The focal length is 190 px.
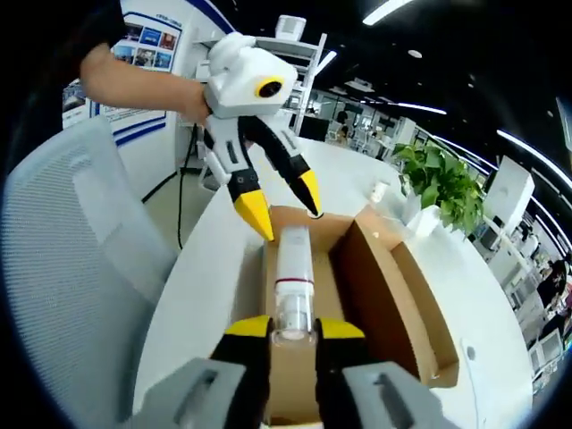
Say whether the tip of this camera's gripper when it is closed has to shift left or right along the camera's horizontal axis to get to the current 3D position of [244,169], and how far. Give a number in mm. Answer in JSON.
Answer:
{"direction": "left", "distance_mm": 55}

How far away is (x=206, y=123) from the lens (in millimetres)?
145

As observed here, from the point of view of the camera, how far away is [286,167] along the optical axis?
191 millimetres

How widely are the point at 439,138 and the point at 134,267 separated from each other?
7.155m

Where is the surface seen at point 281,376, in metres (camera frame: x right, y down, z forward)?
(-0.015, 0.176, 0.175)

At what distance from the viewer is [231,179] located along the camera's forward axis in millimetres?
154

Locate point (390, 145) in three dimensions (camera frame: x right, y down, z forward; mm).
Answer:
(2845, -2507, 4649)

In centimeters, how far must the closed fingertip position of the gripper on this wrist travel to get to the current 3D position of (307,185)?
12.0

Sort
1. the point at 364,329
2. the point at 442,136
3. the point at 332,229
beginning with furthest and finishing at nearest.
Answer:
the point at 442,136
the point at 332,229
the point at 364,329

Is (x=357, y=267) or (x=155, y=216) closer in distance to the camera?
(x=357, y=267)

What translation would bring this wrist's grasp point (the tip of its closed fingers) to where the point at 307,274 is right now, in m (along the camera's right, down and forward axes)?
(-0.002, -0.023, 0.004)

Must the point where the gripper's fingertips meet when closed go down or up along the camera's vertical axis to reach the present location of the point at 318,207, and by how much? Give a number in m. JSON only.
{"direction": "up", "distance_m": 0.079}

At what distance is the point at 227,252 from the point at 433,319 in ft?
1.299

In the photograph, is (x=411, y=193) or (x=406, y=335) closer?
(x=406, y=335)

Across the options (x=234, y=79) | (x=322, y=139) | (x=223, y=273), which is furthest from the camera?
(x=322, y=139)

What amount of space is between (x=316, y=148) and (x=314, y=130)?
4.979ft

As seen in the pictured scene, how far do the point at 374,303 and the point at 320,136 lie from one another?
270.9 cm

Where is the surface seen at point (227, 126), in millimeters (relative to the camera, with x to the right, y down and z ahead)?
(-63, -99, 152)

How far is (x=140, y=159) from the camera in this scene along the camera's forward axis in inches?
48.52

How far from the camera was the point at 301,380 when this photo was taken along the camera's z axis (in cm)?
17.5

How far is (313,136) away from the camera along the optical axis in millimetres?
2455

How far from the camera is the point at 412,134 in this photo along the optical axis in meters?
4.626

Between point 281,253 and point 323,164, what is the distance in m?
0.841

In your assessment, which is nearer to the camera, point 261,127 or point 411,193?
point 261,127

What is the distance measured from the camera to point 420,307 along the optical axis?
0.910ft

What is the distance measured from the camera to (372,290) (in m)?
0.243

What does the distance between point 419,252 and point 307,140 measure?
1.200 metres
